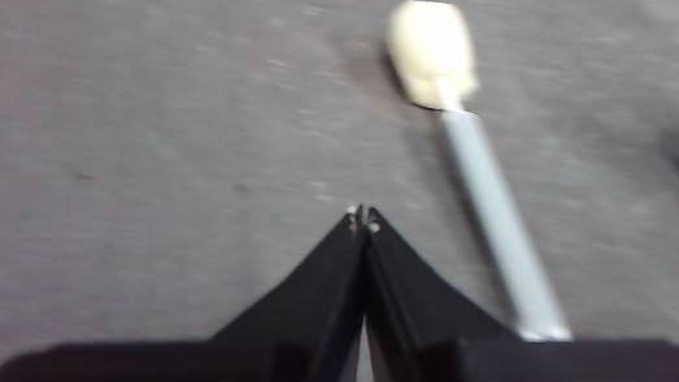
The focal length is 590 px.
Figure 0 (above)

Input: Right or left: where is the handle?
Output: right
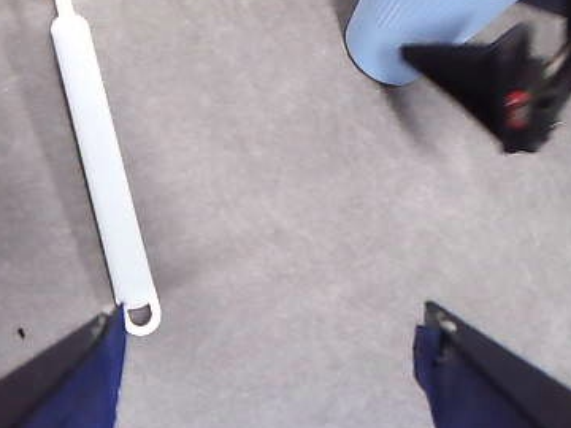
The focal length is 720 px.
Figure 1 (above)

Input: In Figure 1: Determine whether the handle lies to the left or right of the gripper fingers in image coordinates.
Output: left
